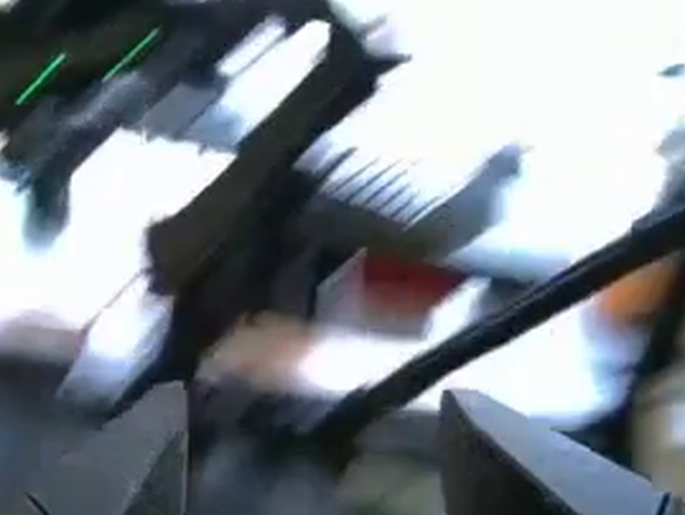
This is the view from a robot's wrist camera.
Relative to the camera, the point at (607, 414) sits at a depth of 68.6 cm.
From the camera's viewpoint, the closer of the point at (599, 503) and the point at (90, 340) is the point at (599, 503).
Relative to the camera, the point at (258, 503) sits at a depth of 56.1 cm.
From the lens, the point at (676, 327) is about 64.4 cm away.
The depth of the point at (477, 462) is 8.8 cm.
The point at (589, 470) is at a depth of 8.2 cm.
